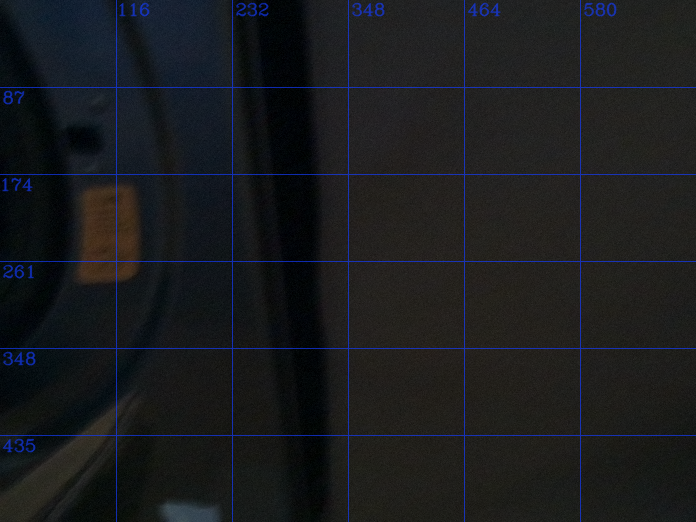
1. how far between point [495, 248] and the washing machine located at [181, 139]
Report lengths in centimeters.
17.8 cm
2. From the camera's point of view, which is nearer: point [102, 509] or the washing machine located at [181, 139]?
Point [102, 509]
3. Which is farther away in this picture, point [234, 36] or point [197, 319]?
Point [197, 319]
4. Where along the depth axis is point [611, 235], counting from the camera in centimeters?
36.5 cm
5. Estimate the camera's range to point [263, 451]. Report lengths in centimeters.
45.8 cm
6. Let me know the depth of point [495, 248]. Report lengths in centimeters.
37.7 cm
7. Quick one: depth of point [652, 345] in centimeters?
40.6 cm
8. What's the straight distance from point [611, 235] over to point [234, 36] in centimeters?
22.2 cm
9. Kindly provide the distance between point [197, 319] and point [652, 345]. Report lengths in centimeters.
27.3 cm
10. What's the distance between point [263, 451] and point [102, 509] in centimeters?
38.6 cm
